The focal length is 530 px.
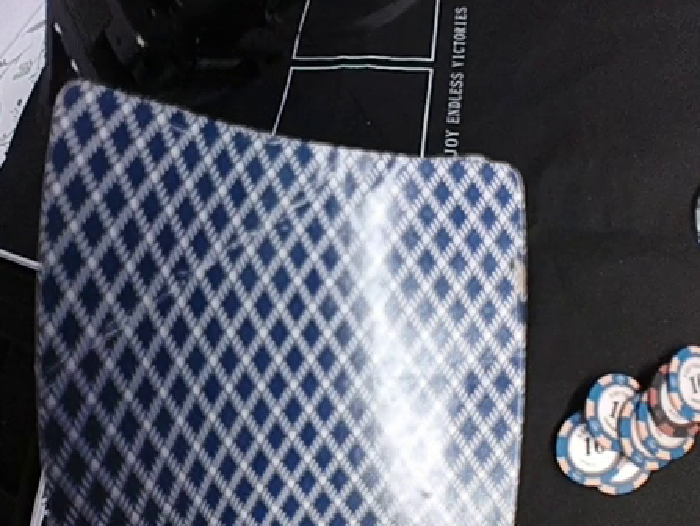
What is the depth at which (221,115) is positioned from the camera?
0.343 meters

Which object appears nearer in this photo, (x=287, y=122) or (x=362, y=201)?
(x=362, y=201)

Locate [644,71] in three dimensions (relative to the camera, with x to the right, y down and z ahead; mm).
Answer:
(189, -122, 292)

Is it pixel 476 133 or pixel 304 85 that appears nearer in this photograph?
pixel 476 133

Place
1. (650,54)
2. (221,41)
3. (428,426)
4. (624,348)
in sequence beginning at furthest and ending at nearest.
1. (650,54)
2. (624,348)
3. (221,41)
4. (428,426)

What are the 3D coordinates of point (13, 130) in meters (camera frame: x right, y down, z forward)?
(-0.289, -0.113, 0.387)

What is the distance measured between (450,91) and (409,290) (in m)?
0.277

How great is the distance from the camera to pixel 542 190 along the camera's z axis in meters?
0.284

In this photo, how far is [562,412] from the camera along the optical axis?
248mm

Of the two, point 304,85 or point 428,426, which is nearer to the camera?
point 428,426

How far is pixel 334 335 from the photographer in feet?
0.191

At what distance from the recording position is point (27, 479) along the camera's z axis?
0.254 metres

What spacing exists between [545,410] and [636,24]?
0.854ft

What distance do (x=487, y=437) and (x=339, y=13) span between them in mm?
347

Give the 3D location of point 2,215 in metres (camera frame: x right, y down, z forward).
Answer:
(-0.274, -0.037, 0.358)

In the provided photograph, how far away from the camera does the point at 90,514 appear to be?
0.042 metres

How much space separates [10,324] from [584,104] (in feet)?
1.320

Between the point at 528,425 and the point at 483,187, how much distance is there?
0.215m

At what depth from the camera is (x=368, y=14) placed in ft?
1.125

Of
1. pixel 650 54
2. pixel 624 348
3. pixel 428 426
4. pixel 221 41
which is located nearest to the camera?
pixel 428 426

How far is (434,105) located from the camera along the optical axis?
31.2 centimetres

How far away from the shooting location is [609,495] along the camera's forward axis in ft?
0.755
